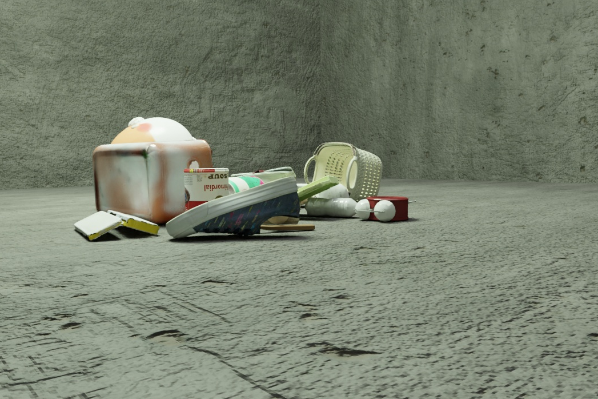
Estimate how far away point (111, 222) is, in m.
0.965
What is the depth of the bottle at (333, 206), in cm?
119.5
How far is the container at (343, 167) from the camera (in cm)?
157.3
